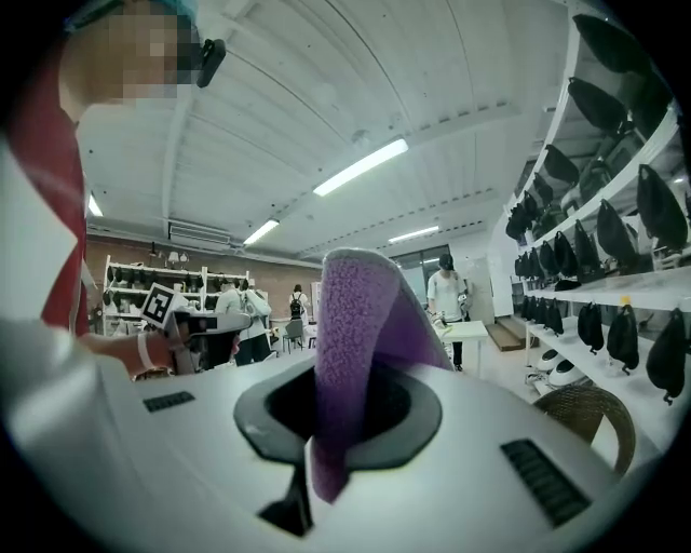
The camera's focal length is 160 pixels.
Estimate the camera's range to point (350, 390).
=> Approx. 7.5 cm.
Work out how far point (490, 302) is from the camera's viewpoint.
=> Approx. 328.9 cm.
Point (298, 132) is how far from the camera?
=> Approx. 138.9 cm.
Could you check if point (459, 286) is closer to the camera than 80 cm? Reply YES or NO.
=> NO.
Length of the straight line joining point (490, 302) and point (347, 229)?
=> Approx. 417.5 cm.
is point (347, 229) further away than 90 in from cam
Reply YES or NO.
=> YES.
